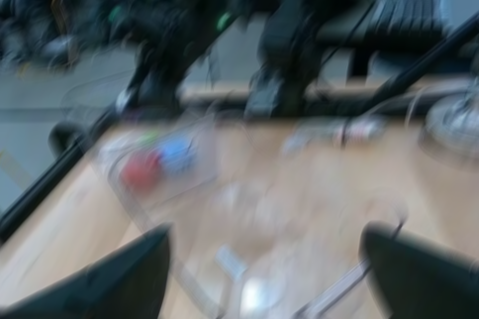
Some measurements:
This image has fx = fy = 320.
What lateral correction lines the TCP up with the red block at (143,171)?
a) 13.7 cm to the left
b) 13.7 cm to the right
a
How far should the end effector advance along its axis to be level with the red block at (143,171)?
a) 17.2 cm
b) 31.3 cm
b
